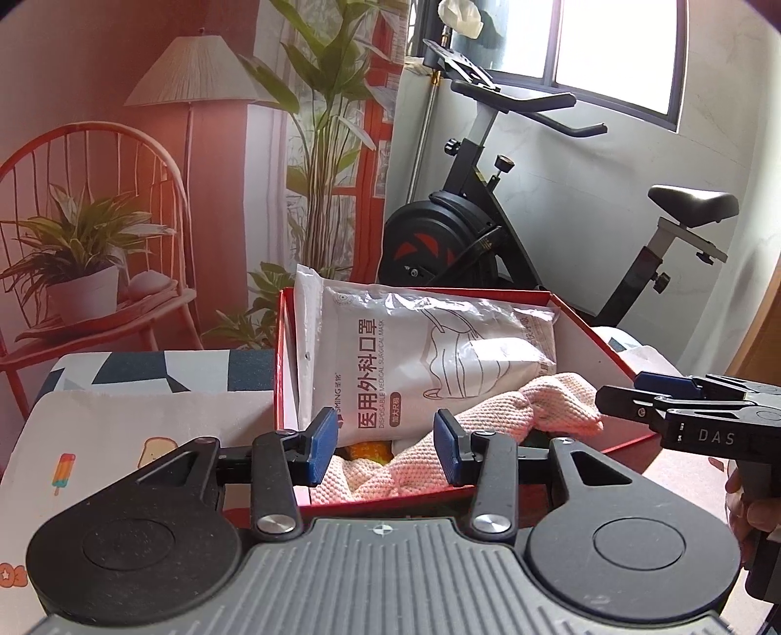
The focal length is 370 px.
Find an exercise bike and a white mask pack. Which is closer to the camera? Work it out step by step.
Exercise bike: at (469, 235), depth ≈ 103.0 cm
White mask pack: at (440, 362), depth ≈ 32.6 cm
Compare the depths: 32.6 < 103.0
Closer: white mask pack
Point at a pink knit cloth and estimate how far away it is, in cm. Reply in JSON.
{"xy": [527, 406], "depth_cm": 27.8}
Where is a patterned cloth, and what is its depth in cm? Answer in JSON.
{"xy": [122, 420], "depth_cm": 31.7}
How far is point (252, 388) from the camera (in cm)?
39.9
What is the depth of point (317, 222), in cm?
77.5
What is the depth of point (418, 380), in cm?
31.1
